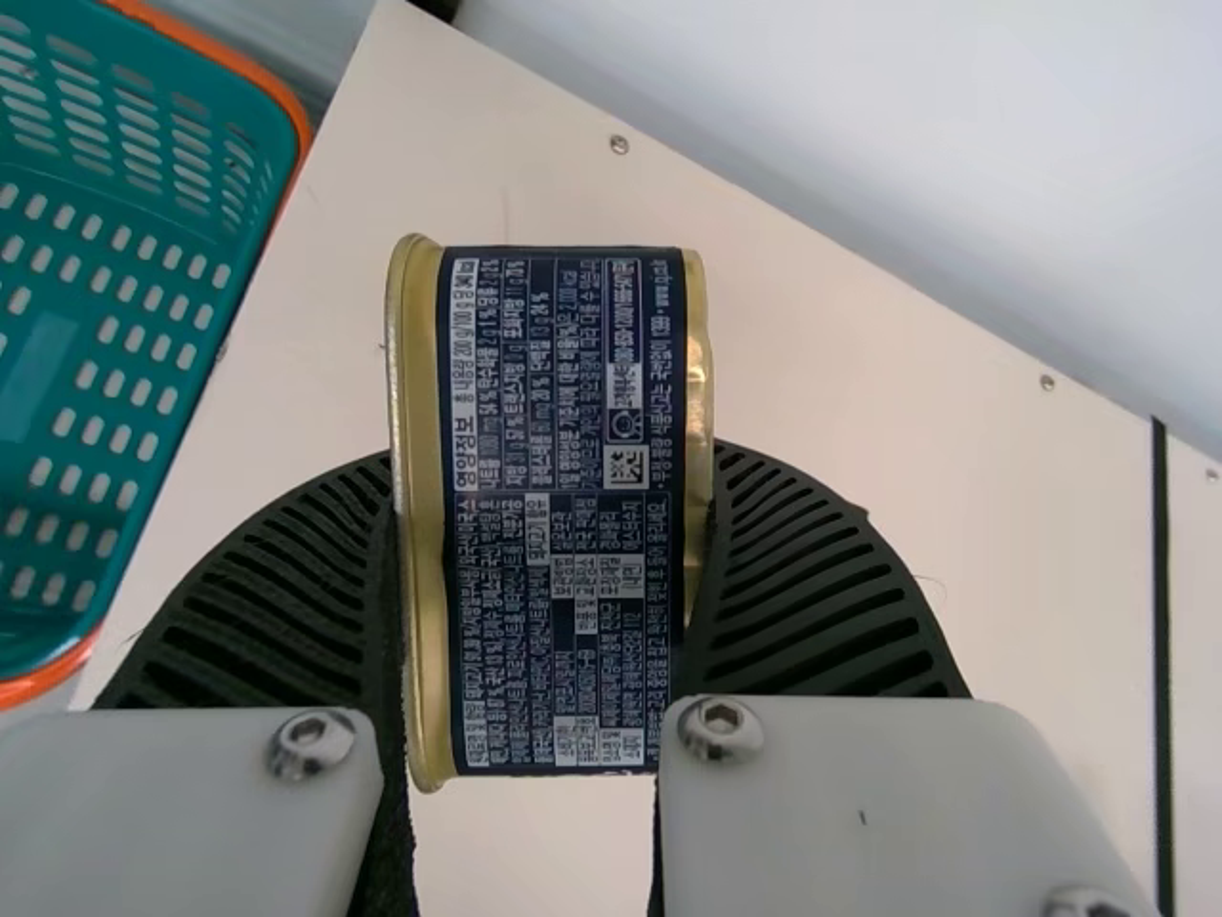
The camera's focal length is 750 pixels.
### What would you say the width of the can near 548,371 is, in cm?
4.7 centimeters

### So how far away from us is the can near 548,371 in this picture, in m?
0.110 meters

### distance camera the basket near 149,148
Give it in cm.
49.2 centimeters

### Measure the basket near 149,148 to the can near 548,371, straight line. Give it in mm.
521 millimeters

